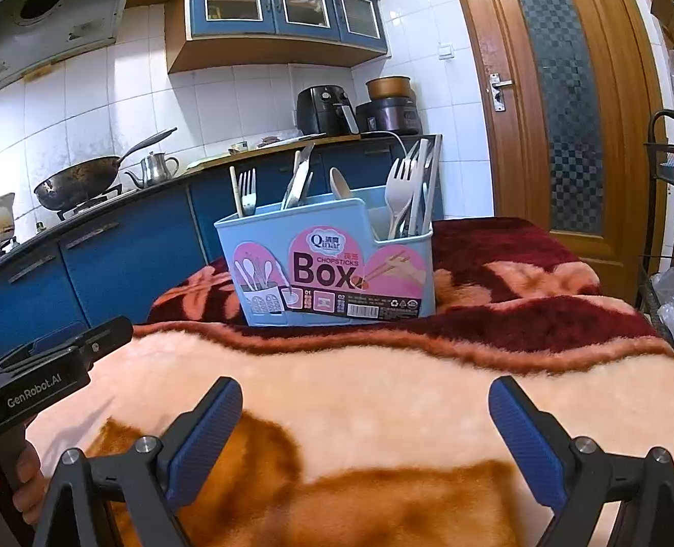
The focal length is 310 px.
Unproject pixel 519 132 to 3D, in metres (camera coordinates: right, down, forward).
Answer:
(0.753, -0.615, 1.063)

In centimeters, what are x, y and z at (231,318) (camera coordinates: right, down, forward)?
(-12.6, 5.2, 35.7)

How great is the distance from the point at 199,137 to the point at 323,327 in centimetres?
124.3

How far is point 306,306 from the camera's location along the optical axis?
0.269 m

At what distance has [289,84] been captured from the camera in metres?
1.384

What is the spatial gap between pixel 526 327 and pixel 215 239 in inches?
30.95

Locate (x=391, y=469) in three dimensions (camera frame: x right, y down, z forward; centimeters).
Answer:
(2.4, 9.3, 12.6)

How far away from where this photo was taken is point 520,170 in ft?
3.705

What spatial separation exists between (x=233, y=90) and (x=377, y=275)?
1.388 m

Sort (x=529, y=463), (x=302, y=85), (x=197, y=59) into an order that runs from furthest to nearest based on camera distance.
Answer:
(x=302, y=85) > (x=197, y=59) > (x=529, y=463)

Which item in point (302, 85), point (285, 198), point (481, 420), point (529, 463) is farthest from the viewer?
point (302, 85)

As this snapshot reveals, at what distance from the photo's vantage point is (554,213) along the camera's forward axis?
1.104 m

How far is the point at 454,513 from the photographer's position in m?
0.094

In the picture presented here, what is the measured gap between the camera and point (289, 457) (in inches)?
5.68

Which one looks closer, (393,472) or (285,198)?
(393,472)

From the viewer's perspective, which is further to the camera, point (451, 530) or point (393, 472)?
point (393, 472)

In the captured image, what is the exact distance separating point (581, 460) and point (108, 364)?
391 millimetres

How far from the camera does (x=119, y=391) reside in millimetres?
223

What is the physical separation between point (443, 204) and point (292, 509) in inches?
65.11

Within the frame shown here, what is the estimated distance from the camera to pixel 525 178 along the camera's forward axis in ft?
3.708

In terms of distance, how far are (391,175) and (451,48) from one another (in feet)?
4.729

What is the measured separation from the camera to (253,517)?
110mm

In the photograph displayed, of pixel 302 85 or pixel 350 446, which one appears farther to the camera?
pixel 302 85
